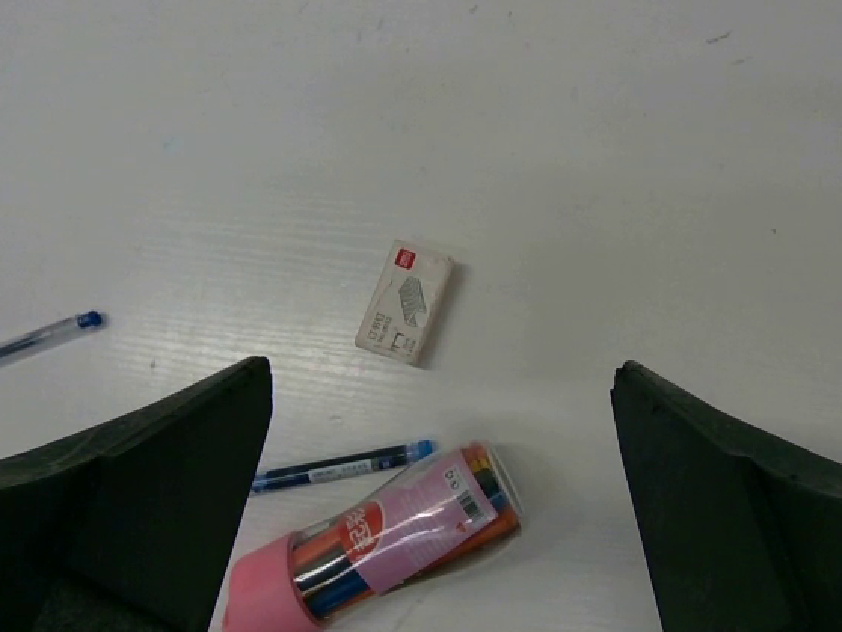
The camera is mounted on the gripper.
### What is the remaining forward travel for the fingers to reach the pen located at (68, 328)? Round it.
about 4in

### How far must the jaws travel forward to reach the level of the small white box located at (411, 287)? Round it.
about 4in

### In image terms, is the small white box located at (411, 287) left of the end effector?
yes

